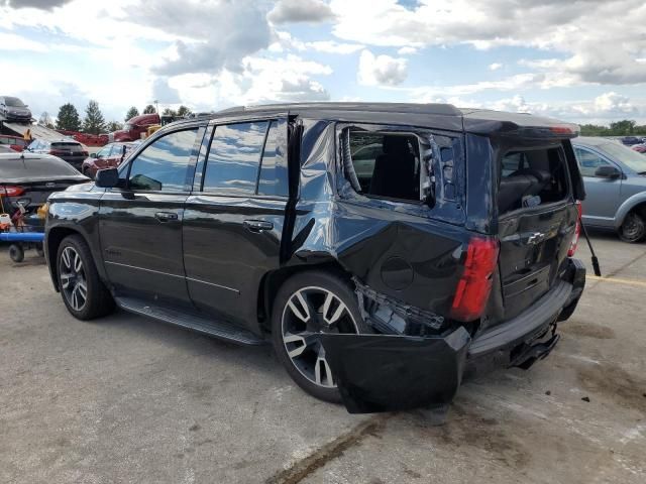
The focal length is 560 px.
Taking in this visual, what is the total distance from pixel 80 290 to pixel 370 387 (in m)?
3.29

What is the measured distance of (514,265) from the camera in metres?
3.07

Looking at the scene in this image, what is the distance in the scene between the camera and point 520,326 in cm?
321

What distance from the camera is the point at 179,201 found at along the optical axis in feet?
13.4

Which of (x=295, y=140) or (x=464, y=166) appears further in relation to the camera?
(x=295, y=140)

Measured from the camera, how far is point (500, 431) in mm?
3143

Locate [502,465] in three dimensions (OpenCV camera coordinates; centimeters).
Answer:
(90, 113, 281)

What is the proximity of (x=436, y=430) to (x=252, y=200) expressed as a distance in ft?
5.91

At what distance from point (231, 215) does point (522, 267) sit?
1.85 metres

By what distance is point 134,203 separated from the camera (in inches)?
174

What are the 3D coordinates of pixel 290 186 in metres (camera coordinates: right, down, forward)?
(-0.21, -0.35, 3.49)

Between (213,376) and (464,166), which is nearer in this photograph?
(464,166)

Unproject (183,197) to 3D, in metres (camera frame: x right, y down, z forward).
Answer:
(-1.02, -0.33, 4.07)

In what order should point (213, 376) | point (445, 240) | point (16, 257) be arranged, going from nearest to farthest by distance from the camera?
point (445, 240) < point (213, 376) < point (16, 257)

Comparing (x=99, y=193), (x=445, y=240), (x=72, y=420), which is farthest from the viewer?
(x=99, y=193)

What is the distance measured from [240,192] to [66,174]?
6.08 metres

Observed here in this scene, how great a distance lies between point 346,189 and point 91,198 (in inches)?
106

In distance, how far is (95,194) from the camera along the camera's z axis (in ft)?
15.9

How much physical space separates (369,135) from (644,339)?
3022 mm

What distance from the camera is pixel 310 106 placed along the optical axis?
3588 mm

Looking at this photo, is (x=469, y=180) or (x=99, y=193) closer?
(x=469, y=180)

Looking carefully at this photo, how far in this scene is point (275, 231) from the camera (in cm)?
346

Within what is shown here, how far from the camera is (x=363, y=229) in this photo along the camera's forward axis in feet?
10.1
